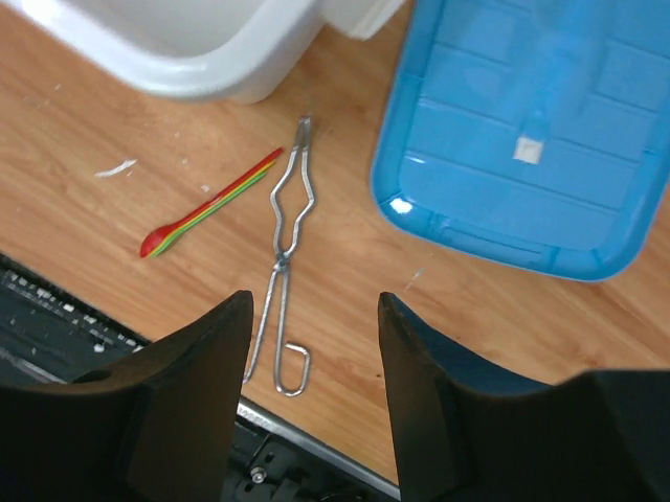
Estimate depth: point (x=153, y=349). Measure in cm.
9.1 cm
Estimate depth: point (x=356, y=240). Measure in cm.
34.3 cm
Estimate depth: point (x=341, y=364). Measure in cm.
36.2 cm
Estimate depth: point (x=500, y=89). Measure in cm.
32.0 cm
Estimate depth: point (x=571, y=331). Measure in cm.
36.8 cm
